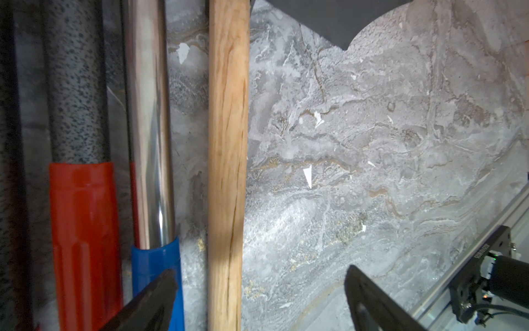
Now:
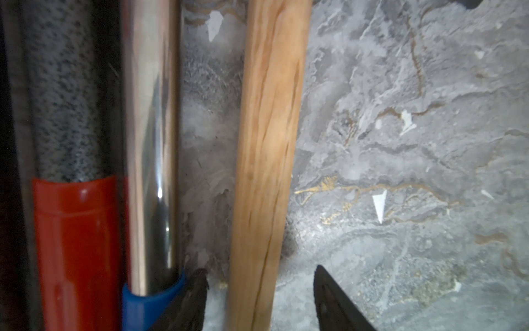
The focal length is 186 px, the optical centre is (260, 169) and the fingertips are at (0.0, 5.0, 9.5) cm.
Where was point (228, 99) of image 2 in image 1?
[196, 104]
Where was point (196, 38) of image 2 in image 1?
[170, 61]
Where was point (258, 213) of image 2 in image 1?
[227, 179]
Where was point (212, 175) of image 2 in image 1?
[188, 161]
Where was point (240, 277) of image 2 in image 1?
[217, 228]
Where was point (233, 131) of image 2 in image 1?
[202, 128]
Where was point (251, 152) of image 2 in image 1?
[219, 137]
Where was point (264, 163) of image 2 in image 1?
[228, 143]
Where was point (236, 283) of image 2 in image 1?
[215, 234]
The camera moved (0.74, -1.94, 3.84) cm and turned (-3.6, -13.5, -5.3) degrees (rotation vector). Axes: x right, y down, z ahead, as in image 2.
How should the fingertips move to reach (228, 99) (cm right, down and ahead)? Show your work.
Same point in image 1: (196, 104)
Lens distortion: small
Corrected for the turn = (196, 104) rotated by (3.6, 13.5, 5.3) degrees = (248, 90)
Shift in x = 248 - 228 = 20 px
Pixels from centre = 248 - 260 = -12 px
Depth = (focal length * move right - pixels from centre * move ahead) / shift = (186 * 0.74 - (-12) * 3.84) / 20 = (137.64 - (-46.08)) / 20 = 183.72 / 20 = 9.2 cm
Right of the camera ~ -1.6 cm
Down from the camera ~ -3.2 cm
Offset = (right, down, depth) - fingertips = (-1.6, -3.2, 9.2) - (0.0, 5.0, 9.5) = (-1.6, -8.2, -0.3) cm
Is that point where the fingertips would close? no
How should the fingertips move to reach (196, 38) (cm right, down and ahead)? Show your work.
Same point in image 1: (170, 61)
Lens distortion: small
Corrected for the turn = (170, 61) rotated by (3.6, 13.5, 5.3) degrees = (227, 48)
Shift in x = 227 - 196 = 31 px
Pixels from centre = 227 - 260 = -33 px
Depth = (focal length * move right - pixels from centre * move ahead) / shift = (186 * 0.74 - (-33) * 3.84) / 31 = (137.64 - (-126.72)) / 31 = 264.36 / 31 = 8.5 cm
Right of the camera ~ -2.9 cm
Down from the camera ~ -5.6 cm
Offset = (right, down, depth) - fingertips = (-2.9, -5.6, 8.5) - (0.0, 5.0, 9.5) = (-2.9, -10.6, -1.0) cm
Is that point where the fingertips would close? no
